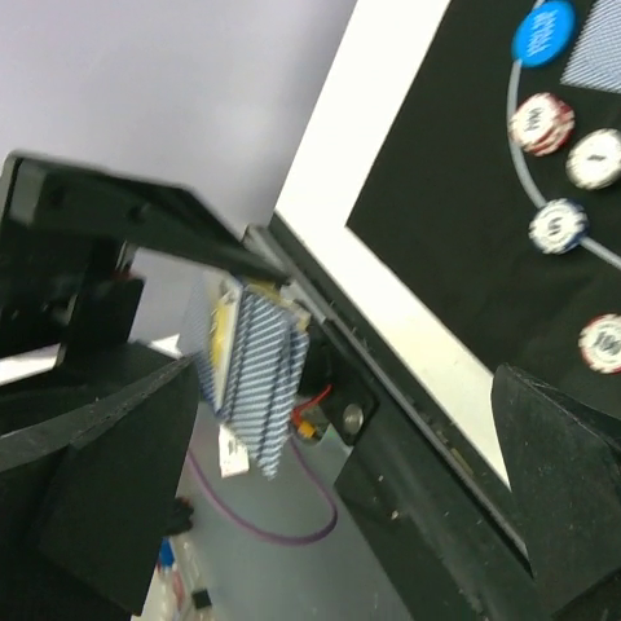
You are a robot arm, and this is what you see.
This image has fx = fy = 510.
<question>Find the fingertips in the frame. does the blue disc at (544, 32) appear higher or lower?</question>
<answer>In the frame, the blue disc at (544, 32) appears higher than the fingertips.</answer>
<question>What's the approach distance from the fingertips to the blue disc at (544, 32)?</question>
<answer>35.1 cm.</answer>
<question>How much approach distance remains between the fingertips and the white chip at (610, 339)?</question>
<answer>12.6 cm from the fingertips.</answer>
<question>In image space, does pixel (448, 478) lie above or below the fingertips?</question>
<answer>In the picture, pixel (448, 478) is below the fingertips.</answer>
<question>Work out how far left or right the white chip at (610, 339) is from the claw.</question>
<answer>For the white chip at (610, 339): 17.7 cm to the right.</answer>
